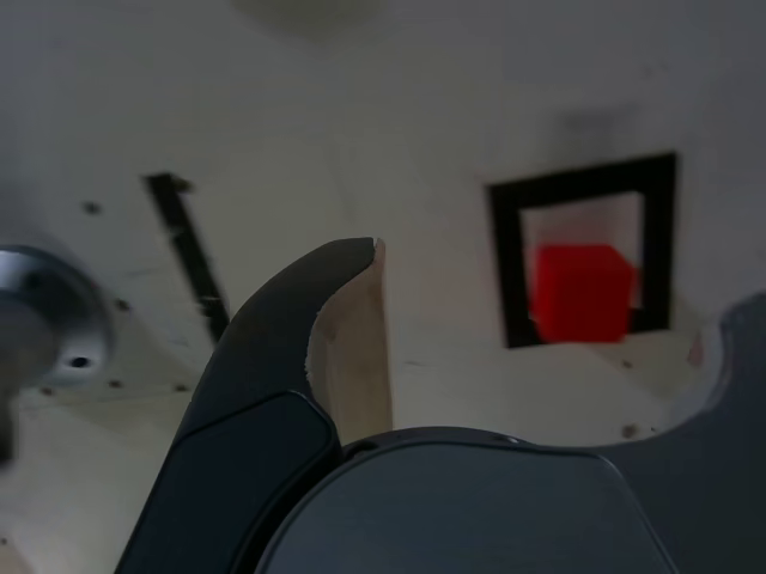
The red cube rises 3cm from the table.
